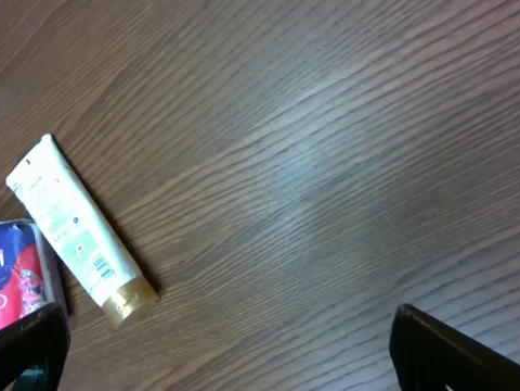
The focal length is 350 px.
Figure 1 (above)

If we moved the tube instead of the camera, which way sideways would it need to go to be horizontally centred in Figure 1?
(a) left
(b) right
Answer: b
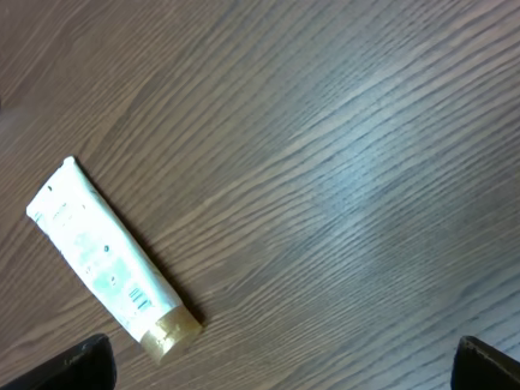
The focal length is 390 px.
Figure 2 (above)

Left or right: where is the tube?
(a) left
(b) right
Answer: a
